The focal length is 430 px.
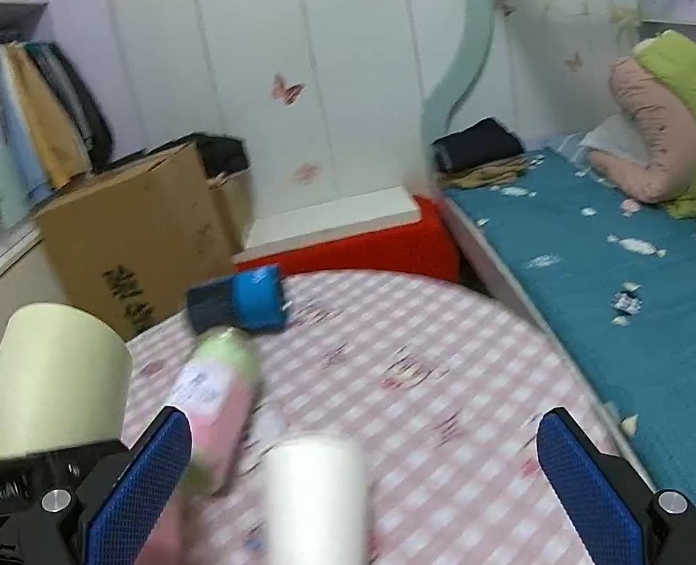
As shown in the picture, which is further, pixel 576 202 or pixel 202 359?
pixel 576 202

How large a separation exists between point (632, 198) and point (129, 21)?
6.437 feet

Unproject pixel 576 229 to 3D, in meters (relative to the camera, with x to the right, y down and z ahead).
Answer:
(0.643, -0.152, 1.091)

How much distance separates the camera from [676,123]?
0.950 metres

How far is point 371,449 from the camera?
0.309 metres

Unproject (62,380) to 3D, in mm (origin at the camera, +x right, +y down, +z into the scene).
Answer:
(-129, 43, 161)

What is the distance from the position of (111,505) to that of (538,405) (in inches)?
12.17

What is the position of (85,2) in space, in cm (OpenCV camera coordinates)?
(-103.2, -109.4, 118.5)

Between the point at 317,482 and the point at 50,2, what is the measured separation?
1938 millimetres

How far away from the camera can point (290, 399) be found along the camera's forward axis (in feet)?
1.226

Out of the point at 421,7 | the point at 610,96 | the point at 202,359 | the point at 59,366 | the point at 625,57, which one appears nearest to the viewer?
the point at 59,366

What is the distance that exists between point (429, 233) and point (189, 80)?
3.592ft

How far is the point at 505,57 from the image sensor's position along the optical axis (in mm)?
1497

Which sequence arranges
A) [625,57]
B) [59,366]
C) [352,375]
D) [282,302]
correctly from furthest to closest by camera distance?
[625,57] > [282,302] > [352,375] > [59,366]

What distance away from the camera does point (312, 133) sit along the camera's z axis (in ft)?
5.366

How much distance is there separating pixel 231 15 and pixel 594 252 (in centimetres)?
147.9

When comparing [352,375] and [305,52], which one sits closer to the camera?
[352,375]

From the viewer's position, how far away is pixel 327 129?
163.0cm

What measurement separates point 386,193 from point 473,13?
0.827 metres

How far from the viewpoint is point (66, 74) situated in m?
1.195

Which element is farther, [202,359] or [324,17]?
[324,17]

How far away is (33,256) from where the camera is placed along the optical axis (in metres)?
0.983

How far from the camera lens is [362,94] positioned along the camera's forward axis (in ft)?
5.157
